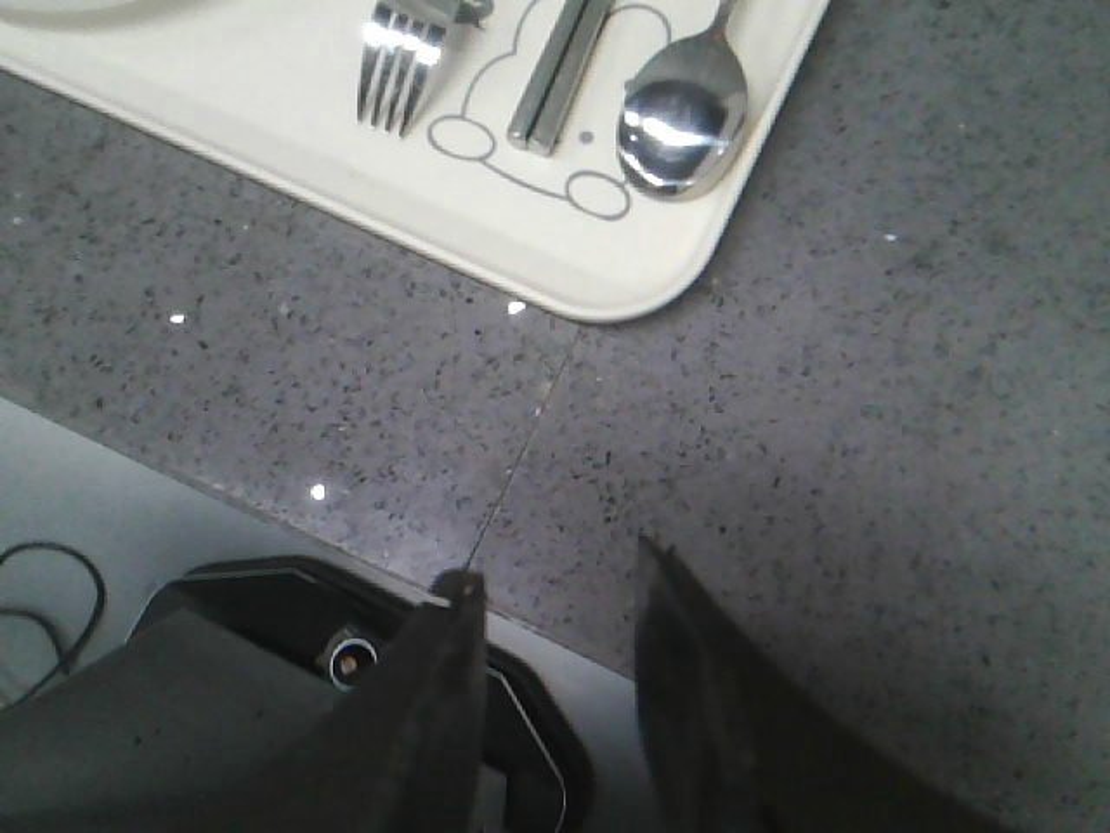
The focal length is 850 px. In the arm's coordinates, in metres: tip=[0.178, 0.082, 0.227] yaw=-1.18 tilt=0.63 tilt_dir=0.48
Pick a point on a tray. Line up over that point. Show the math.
Tray: pixel (245, 82)
Spot straight below the gripper: (599, 631)
Offset right in the picture ≈ -0.108 m
Offset up in the picture ≈ 0.172 m
Picture right, in the arm's axes = (cos(yaw), sin(yaw)) = (cos(-1.18), sin(-1.18)) = (0.381, -0.925)
Picture up, in the arm's axes = (-sin(yaw), cos(yaw)) = (0.925, 0.381)
Move = offset right · picture right + offset up · picture up = -0.108 · (0.381, -0.925) + 0.172 · (0.925, 0.381) = (0.118, 0.165) m
Target = tip + move = (0.178, 0.082) + (0.118, 0.165) = (0.296, 0.247) m
Length of the move = √(0.118² + 0.165²) = 0.203 m
Lined up before moving (within 0.02 m)? 0.203 ≥ 0.02, so no
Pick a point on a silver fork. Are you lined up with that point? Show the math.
Silver fork: pixel (406, 30)
Spot straight below the gripper: (599, 631)
Offset right in the picture ≈ -0.055 m
Offset up in the picture ≈ 0.185 m
Picture right, in the arm's axes = (cos(yaw), sin(yaw)) = (cos(-1.18), sin(-1.18)) = (0.381, -0.925)
Picture up, in the arm's axes = (-sin(yaw), cos(yaw)) = (0.925, 0.381)
Move = offset right · picture right + offset up · picture up = -0.055 · (0.381, -0.925) + 0.185 · (0.925, 0.381) = (0.150, 0.121) m
Target = tip + move = (0.178, 0.082) + (0.150, 0.121) = (0.328, 0.203) m
Length of the move = √(0.150² + 0.121²) = 0.193 m
Lined up (within 0.02 m)? 0.193 ≥ 0.02, so no
